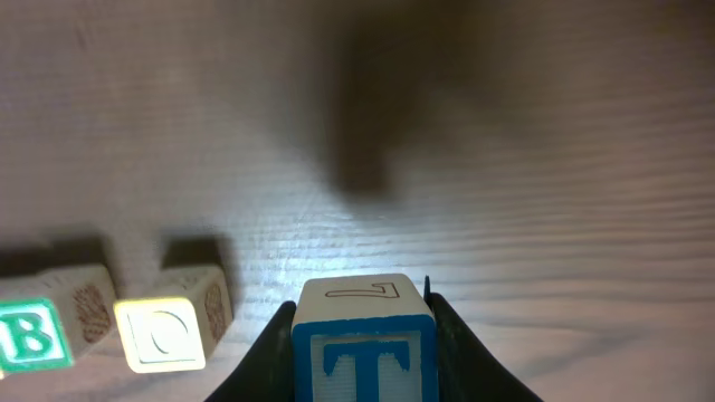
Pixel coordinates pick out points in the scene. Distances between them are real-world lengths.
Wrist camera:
need distance the point at (350, 384) to the point at (522, 344)
Between the point at (350, 384) and the point at (522, 344), the distance is 0.120 m.
So how far away from us is the point at (350, 384) in this picture?
From the lens, the point at (350, 384) is about 0.075 m away.
Find the distance between the point at (552, 89) and the camera.
The estimated depth of the point at (552, 89) from the camera is 0.140 m.
Report the depth value at the point at (205, 314).
From where the picture was taken, the point at (205, 314) is about 0.140 m away.
What's the depth of the point at (537, 135) in this frame?
Relative to the camera, the point at (537, 135) sits at a depth of 0.144 m.
distance from camera to the point at (182, 232)?
In camera coordinates, the point at (182, 232) has a depth of 0.157 m.
Tell me the distance between the camera and the point at (465, 333).
Along the camera's viewing axis, the point at (465, 333) is 0.072 m out.
Please tell me the depth of the point at (522, 344) as seen from the camera.
The camera is separated from the point at (522, 344) by 0.163 m.
